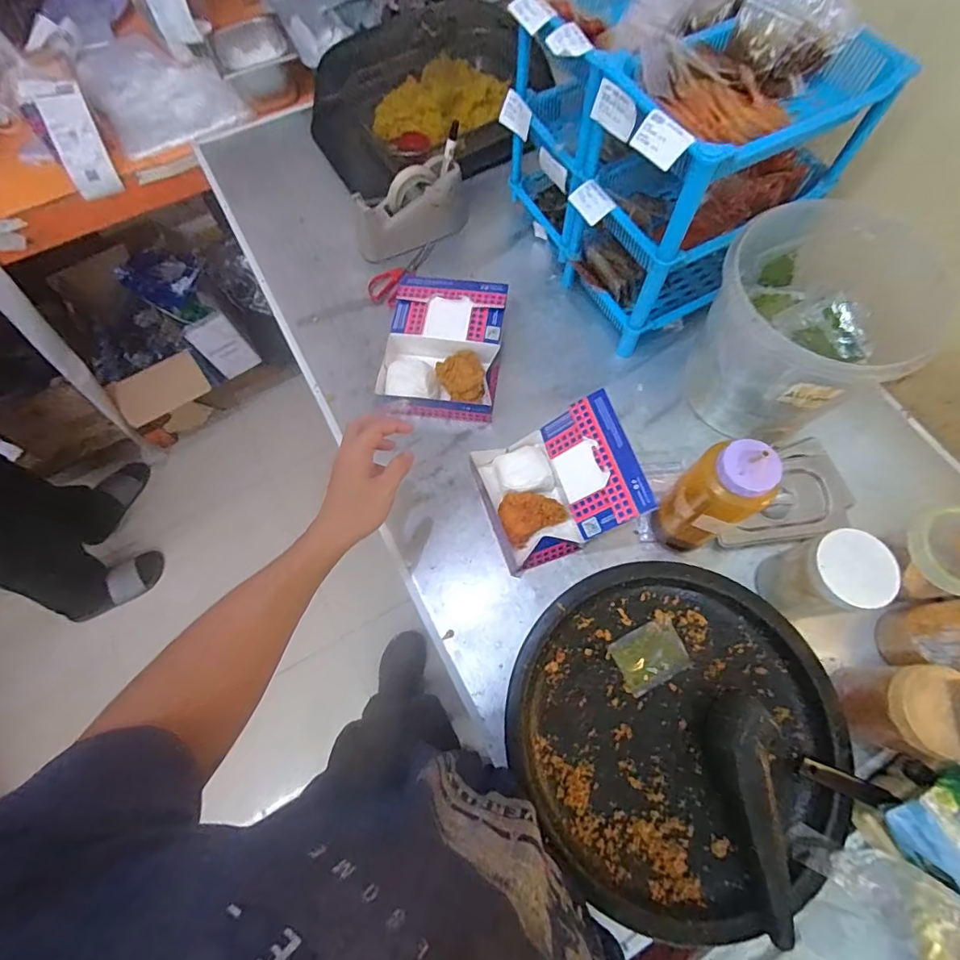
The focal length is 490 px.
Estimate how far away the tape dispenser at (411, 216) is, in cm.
86.6
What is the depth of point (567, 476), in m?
0.609
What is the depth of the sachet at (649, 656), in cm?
60.8
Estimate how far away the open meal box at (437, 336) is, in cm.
78.4
